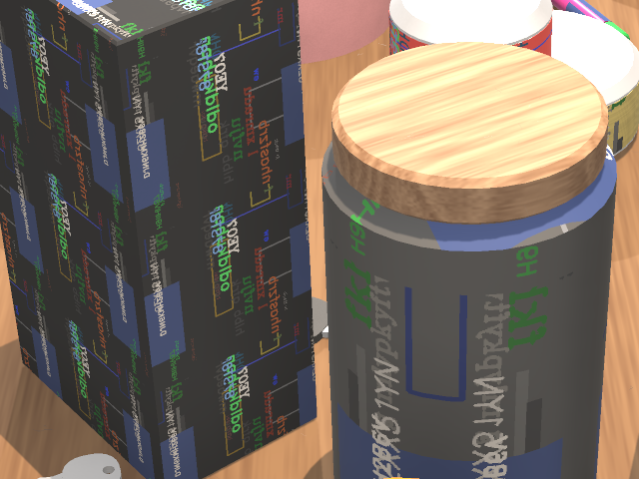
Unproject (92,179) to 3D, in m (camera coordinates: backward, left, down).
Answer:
(-0.564, 0.068, -0.018)

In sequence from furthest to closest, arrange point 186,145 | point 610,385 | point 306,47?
point 306,47 → point 610,385 → point 186,145

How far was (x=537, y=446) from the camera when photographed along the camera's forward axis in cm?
55.0

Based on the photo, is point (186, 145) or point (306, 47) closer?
point (186, 145)

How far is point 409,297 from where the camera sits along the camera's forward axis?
1.702 ft

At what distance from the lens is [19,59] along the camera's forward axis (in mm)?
574

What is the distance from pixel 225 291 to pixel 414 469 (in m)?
0.08

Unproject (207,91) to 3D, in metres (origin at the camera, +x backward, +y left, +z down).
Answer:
(-0.546, 0.033, -0.043)

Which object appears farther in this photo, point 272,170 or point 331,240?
point 272,170

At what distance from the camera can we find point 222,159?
562 mm

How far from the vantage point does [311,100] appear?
0.82 metres

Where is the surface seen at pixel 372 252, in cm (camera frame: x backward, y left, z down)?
(-51.8, -1.5, 0.4)

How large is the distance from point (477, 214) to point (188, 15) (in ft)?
0.33

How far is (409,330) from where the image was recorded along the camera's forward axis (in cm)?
52.5

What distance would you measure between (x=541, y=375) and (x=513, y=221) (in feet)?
0.17

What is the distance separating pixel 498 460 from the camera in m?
0.55

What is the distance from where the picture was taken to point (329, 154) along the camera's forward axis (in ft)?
1.78

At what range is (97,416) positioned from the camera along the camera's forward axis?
25.04 inches

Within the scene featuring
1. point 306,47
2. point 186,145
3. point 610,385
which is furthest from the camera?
point 306,47

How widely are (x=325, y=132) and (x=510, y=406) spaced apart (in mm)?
281

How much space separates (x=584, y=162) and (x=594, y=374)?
78 millimetres

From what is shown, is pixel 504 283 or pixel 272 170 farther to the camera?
pixel 272 170

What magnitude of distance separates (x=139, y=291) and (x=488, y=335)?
0.369 ft
